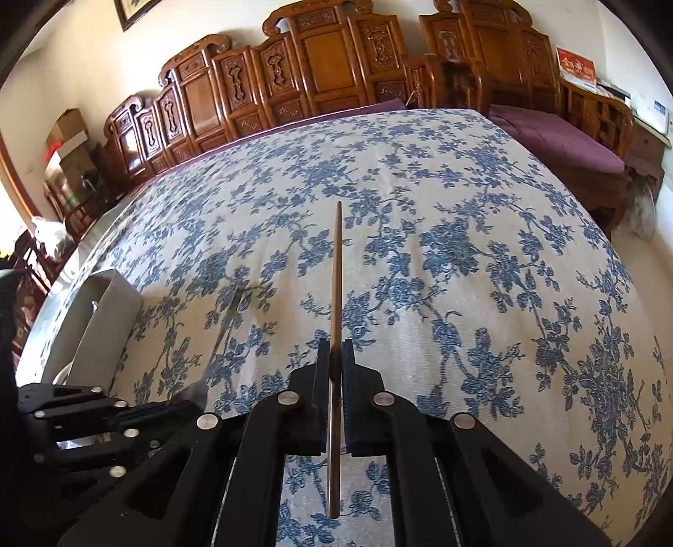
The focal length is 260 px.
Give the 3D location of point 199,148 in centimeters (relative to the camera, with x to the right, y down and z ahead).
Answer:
(-76.8, -76.7, 117.3)

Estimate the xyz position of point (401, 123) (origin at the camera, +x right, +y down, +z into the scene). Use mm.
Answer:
(128, -309, 417)

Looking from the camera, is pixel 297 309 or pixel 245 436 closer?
pixel 245 436

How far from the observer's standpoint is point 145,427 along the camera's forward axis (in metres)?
0.093

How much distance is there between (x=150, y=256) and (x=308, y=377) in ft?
1.185

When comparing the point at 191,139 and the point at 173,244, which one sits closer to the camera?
the point at 173,244

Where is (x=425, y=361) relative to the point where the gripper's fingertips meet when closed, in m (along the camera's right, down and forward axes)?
(0.053, 0.010, 0.015)

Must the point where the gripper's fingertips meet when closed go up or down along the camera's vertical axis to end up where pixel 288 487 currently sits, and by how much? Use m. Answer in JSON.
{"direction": "down", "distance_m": 0.078}

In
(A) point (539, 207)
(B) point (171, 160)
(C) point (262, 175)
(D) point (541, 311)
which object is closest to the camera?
(D) point (541, 311)

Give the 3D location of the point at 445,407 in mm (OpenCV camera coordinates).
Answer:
(61, 69, 123)

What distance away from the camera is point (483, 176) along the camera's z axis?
25.1 centimetres

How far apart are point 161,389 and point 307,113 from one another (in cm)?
122.5

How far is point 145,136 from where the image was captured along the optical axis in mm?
1132

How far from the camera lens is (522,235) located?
0.602 ft

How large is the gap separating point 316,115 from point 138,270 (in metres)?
1.069

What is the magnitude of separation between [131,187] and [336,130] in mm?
1790

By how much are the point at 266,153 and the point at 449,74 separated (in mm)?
601

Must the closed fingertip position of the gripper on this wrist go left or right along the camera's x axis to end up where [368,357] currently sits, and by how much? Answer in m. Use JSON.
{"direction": "right", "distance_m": 0.019}

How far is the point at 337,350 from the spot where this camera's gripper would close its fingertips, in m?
0.015

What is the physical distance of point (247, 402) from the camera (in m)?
0.151

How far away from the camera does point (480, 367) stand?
0.132 meters

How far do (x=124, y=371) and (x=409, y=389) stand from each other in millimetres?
266

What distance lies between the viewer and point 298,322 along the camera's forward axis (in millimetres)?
184

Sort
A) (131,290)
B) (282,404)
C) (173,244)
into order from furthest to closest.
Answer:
(173,244), (131,290), (282,404)

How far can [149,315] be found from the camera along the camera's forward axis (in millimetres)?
232

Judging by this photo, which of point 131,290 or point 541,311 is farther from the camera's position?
point 131,290

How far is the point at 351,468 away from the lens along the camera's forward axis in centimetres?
11.4
